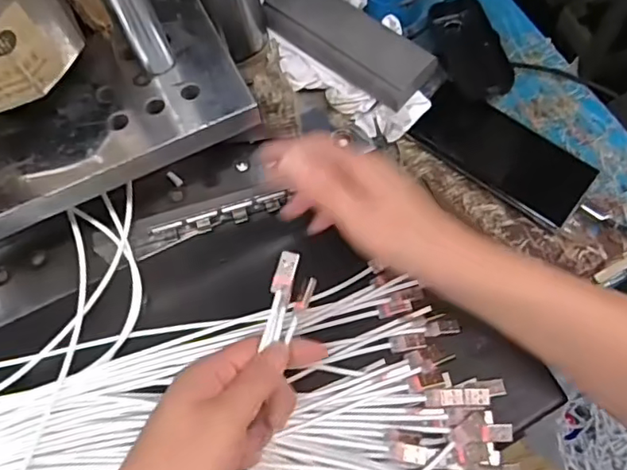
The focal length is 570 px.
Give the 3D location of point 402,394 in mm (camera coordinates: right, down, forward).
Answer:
(64, 113, 402)

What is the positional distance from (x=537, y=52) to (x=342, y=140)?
0.212 meters

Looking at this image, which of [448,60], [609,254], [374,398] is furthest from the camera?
[448,60]

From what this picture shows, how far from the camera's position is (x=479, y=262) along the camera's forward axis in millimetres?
368

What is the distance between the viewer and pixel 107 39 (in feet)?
1.352

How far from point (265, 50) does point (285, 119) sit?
8.0cm

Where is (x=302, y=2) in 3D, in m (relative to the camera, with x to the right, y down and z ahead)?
(-0.009, -0.205, 0.500)

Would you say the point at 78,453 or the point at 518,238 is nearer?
the point at 78,453

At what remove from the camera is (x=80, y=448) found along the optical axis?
407 mm

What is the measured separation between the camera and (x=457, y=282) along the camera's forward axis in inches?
14.80

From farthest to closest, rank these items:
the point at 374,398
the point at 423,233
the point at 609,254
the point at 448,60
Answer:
the point at 448,60 > the point at 609,254 > the point at 374,398 > the point at 423,233

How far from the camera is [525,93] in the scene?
509 mm

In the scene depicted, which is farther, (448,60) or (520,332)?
(448,60)

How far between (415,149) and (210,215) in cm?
18.5

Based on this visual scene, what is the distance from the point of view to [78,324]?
0.417 metres

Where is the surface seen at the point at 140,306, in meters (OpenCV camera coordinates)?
(-0.132, 0.055, 0.457)

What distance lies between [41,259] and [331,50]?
295 millimetres

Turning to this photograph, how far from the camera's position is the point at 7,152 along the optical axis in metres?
0.383

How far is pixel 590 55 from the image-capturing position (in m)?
1.532

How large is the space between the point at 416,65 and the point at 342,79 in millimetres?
71

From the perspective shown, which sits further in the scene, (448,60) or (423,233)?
(448,60)

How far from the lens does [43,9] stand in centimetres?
33.5

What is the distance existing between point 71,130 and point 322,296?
213mm
